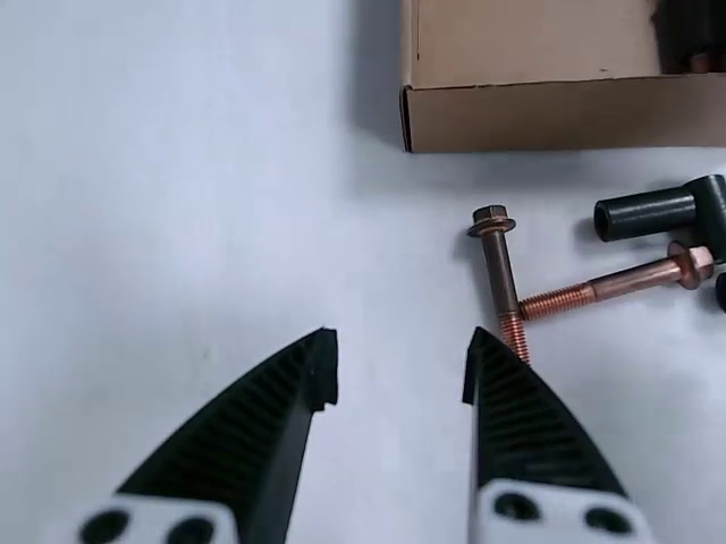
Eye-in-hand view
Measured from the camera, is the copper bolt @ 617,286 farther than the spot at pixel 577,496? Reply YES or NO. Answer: YES
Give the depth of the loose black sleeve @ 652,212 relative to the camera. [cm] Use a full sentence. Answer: Looking through the camera, the loose black sleeve @ 652,212 is about 21.5 centimetres away.
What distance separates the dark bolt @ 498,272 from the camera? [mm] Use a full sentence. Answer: From where the picture was taken, the dark bolt @ 498,272 is about 221 millimetres away.
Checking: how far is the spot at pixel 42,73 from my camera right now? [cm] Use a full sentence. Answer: Relative to the camera, the spot at pixel 42,73 sits at a depth of 31.1 centimetres.
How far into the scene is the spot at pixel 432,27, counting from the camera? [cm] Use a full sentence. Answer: The spot at pixel 432,27 is at a depth of 28.2 centimetres.
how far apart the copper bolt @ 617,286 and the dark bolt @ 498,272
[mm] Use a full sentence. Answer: The estimated distance from the dark bolt @ 498,272 to the copper bolt @ 617,286 is 48 millimetres.
